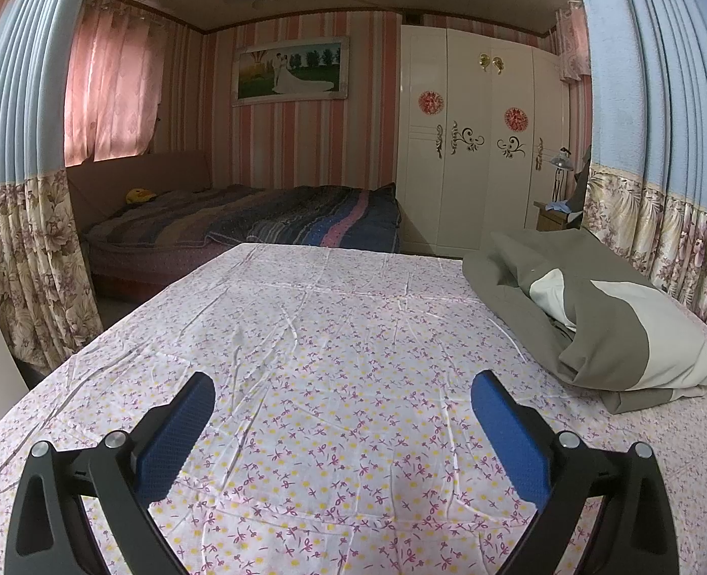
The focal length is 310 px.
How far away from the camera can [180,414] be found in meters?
0.074

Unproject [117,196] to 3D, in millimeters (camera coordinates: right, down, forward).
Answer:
(-1948, -757, 1959)

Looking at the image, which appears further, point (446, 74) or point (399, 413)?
point (446, 74)

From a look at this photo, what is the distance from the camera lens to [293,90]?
2838 mm

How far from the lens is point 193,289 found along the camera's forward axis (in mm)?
398

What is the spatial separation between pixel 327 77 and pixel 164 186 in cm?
201.4

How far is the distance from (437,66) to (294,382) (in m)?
2.799

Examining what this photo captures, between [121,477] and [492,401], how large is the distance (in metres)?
0.109

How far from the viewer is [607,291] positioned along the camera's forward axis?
269 mm

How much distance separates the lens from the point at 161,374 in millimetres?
235

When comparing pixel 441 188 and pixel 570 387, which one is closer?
pixel 570 387

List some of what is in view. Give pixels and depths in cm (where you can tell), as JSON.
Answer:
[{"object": "white wardrobe", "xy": [472, 140], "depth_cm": 229.7}, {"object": "bed", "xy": [250, 221]}]

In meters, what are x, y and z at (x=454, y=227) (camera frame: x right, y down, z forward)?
(0.892, -0.524, 2.612)

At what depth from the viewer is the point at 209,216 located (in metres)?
1.747

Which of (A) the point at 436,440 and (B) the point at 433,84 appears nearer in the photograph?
(A) the point at 436,440

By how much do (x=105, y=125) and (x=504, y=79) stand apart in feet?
11.176

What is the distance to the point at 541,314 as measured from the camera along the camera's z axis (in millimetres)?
261

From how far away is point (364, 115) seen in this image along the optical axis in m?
2.866
